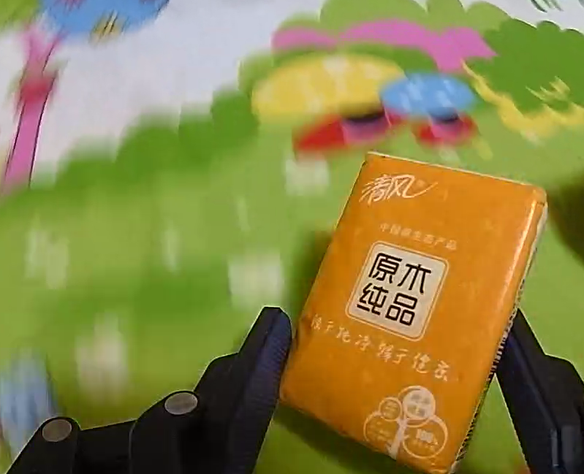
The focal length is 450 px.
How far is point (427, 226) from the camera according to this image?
0.108 m

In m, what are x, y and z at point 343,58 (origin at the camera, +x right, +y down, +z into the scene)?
(0.028, -0.105, 0.251)

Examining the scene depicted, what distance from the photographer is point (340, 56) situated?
0.252 metres

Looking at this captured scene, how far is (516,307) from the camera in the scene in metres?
0.100

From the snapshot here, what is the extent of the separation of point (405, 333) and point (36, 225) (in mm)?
158

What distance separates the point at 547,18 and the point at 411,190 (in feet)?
1.020

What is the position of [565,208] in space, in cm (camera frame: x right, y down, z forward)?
(12.4, -1.1, 17.8)

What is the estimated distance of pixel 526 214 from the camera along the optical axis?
9.7cm

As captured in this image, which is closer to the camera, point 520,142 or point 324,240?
point 324,240

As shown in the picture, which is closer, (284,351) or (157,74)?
(284,351)

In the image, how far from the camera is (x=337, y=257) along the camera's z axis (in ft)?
0.384

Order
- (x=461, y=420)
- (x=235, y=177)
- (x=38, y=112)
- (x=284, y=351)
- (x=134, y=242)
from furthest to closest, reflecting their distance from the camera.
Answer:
(x=38, y=112) > (x=235, y=177) > (x=134, y=242) > (x=284, y=351) > (x=461, y=420)

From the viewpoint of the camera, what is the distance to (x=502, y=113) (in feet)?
0.729

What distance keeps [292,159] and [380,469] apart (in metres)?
0.132

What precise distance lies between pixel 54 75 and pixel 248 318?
0.204m

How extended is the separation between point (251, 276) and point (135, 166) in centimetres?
8.0

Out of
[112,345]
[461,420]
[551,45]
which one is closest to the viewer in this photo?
[461,420]

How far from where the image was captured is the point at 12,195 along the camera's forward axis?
18.4cm

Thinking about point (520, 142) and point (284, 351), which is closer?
point (284, 351)

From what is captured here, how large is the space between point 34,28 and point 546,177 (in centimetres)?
33.1

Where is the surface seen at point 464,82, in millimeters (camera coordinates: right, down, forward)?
(100, -92, 240)

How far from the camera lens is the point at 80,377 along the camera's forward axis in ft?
0.444

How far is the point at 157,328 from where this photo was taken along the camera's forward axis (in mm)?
148
